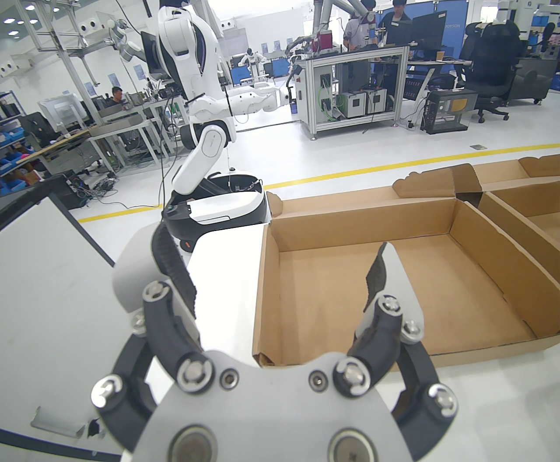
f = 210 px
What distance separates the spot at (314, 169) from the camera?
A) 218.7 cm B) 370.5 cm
A) 218.7 cm
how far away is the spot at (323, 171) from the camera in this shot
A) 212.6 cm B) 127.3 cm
A) 212.6 cm
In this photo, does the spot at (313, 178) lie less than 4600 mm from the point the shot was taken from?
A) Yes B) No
A) Yes
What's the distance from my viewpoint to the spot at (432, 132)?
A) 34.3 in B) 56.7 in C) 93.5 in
C) 93.5 in
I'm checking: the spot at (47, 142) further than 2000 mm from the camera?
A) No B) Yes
B) Yes
